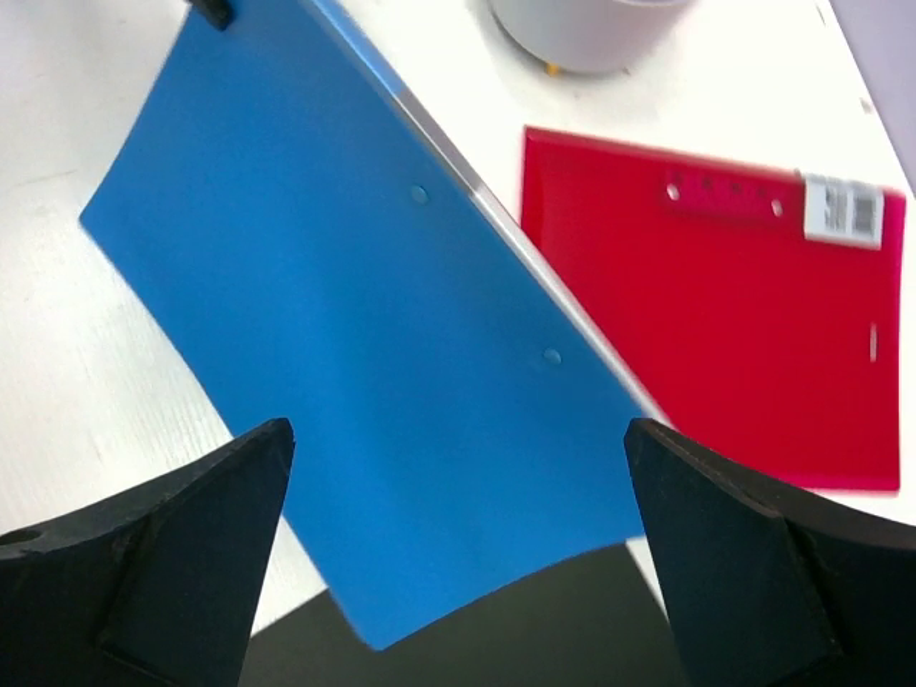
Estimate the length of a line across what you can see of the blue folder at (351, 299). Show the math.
Physical span ≈ 26.8 cm
Opposite edges: (177, 39), (533, 570)
Span in pixels = √((533 − 177)² + (570 − 39)²) = 639 px
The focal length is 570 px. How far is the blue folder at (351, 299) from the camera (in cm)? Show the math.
Depth = focal length × physical span / span in pixels = 570 × 26.8 / 639 = 23.9 cm
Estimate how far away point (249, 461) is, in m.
0.121
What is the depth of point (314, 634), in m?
0.336
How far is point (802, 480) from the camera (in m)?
0.410
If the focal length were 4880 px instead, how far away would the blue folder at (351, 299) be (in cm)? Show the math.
Depth = focal length × physical span / span in pixels = 4880 × 26.8 / 639 = 204.7 cm
